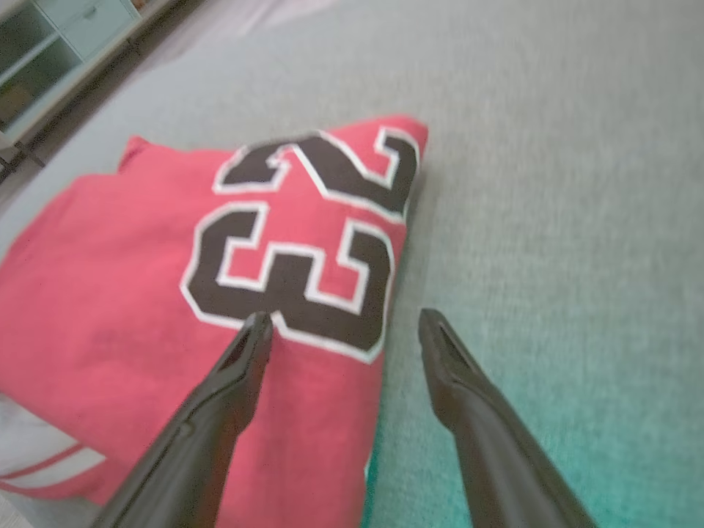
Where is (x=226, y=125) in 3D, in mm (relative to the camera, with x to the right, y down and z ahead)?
(-87, -95, 253)

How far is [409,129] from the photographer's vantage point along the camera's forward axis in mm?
142

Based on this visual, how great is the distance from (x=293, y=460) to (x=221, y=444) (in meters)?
0.033

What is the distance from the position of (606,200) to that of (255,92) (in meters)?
0.235

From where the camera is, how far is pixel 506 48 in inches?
7.23

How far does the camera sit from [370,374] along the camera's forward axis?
0.104m

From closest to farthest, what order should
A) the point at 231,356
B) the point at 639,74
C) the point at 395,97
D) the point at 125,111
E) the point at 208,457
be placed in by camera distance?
the point at 208,457, the point at 231,356, the point at 639,74, the point at 395,97, the point at 125,111

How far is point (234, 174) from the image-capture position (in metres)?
0.143

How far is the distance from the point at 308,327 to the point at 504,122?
0.389ft

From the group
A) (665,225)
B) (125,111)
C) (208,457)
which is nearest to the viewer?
(208,457)

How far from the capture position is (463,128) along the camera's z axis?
16.2cm

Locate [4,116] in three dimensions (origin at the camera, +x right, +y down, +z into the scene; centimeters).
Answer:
(-159.9, -68.3, 160.3)

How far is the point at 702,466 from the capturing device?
0.079m

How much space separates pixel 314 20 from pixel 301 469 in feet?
1.155

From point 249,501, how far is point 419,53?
0.744 feet

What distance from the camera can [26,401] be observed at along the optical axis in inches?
4.60

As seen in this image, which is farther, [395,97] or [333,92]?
[333,92]

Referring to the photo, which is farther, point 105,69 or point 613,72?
point 105,69

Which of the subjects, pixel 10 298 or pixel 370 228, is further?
pixel 10 298

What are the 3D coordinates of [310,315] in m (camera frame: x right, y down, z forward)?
(-0.012, 0.015, 0.106)

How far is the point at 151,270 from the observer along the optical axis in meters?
0.136

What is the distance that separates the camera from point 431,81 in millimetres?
190

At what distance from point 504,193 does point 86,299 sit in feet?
0.546
